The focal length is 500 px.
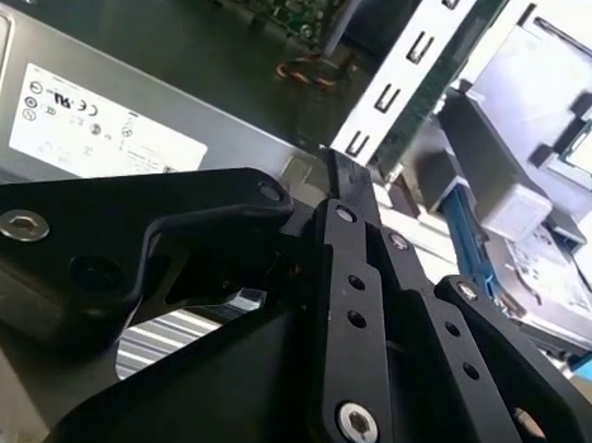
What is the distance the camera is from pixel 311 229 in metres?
0.117

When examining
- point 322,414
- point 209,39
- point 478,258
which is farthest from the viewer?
point 478,258

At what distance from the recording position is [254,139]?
0.708ft

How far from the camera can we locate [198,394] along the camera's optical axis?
66mm

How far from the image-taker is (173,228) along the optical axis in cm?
9.0

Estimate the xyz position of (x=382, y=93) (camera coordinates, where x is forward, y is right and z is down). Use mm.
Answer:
(185, 32, -48)

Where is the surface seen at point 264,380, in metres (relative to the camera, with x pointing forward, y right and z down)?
(0.073, -0.004, 0.023)

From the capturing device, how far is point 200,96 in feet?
0.689

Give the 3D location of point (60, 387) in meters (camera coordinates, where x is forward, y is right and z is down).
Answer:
(0.067, -0.030, 0.021)

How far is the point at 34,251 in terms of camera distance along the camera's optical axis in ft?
0.232

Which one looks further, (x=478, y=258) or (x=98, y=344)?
(x=478, y=258)

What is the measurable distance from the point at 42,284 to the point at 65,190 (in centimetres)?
2.2

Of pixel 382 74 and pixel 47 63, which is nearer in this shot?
pixel 382 74

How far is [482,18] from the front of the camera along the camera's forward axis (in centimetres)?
26.0

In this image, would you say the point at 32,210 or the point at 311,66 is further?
the point at 311,66

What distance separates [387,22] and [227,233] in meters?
0.124

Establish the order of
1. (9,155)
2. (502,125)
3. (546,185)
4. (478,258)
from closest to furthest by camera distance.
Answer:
(9,155), (478,258), (502,125), (546,185)

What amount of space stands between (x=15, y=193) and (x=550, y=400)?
0.097 meters

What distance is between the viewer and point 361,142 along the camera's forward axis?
0.197 metres

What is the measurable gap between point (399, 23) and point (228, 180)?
4.24 inches

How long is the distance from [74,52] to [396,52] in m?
0.126

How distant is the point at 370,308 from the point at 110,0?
22.2 centimetres

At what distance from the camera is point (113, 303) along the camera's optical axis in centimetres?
6.9
